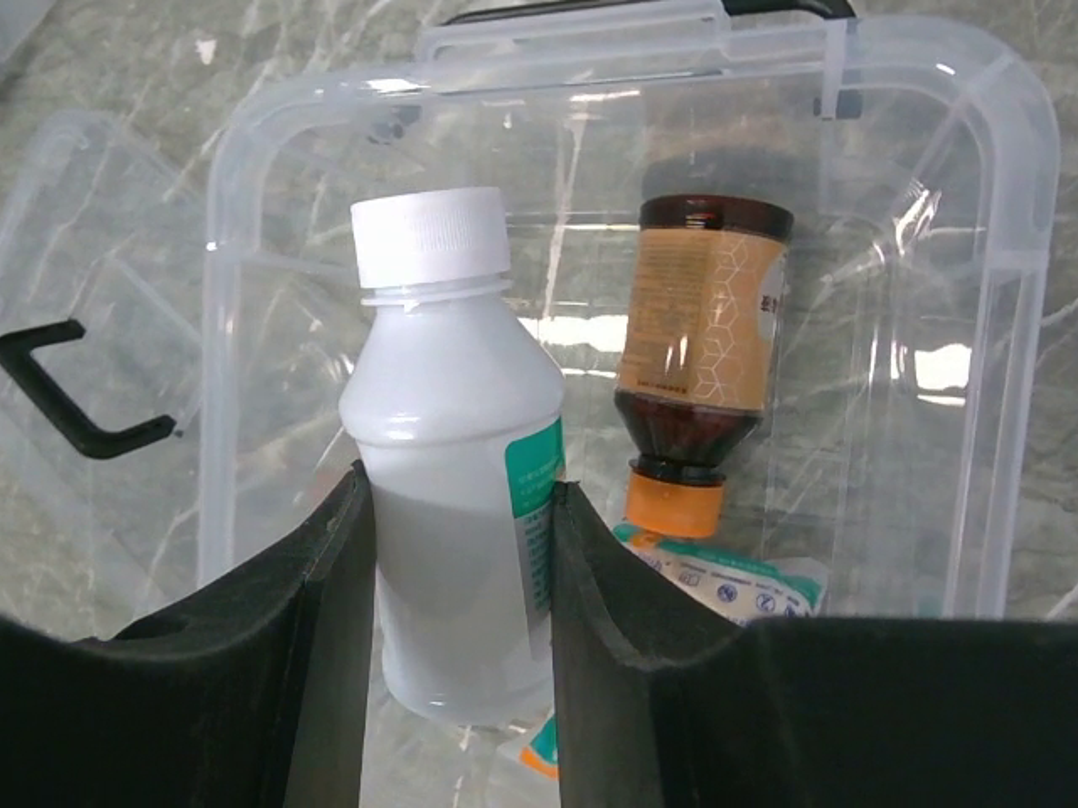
Suppose the image is a map with north at the bottom. Is the white bottle near [452, 396] north of the lid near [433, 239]?
Yes
Trimming the picture strip by strip from its bottom, does the lid survive longer than the white bottle near [452, 396]?
Yes
